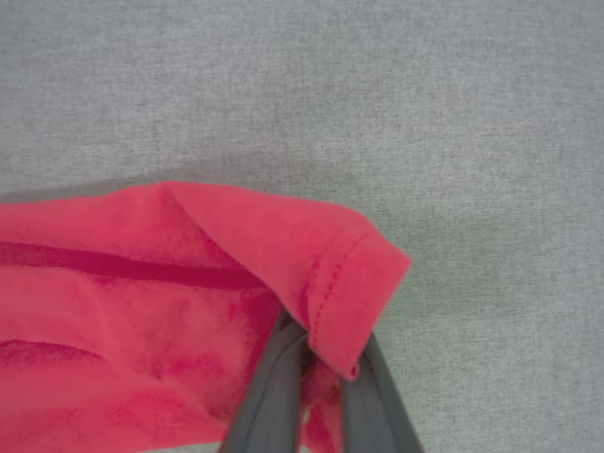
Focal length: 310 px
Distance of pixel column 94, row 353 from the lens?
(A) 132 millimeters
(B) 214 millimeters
A

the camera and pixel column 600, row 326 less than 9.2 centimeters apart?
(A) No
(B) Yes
A

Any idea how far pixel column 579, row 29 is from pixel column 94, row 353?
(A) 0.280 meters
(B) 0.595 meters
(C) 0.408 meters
A

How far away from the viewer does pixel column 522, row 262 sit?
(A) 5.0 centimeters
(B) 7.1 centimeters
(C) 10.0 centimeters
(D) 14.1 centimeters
D

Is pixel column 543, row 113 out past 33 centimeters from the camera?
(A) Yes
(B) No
B

